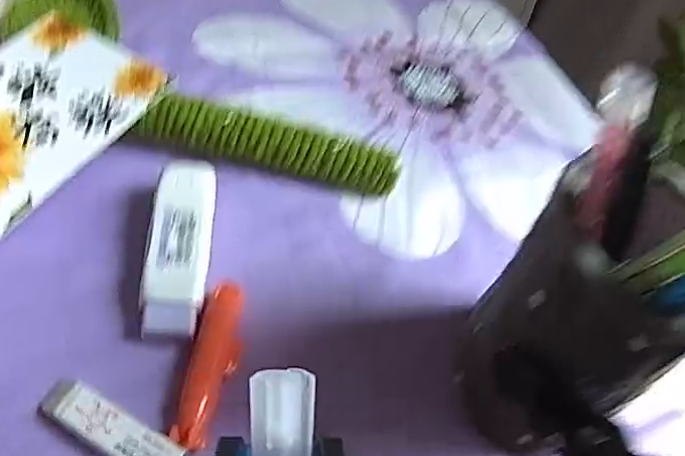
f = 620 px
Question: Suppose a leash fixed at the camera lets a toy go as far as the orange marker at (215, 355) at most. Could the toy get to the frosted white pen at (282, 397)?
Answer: yes

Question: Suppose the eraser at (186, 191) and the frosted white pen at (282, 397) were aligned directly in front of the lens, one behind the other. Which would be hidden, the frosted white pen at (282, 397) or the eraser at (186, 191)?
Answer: the eraser

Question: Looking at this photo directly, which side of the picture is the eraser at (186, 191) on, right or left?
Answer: left

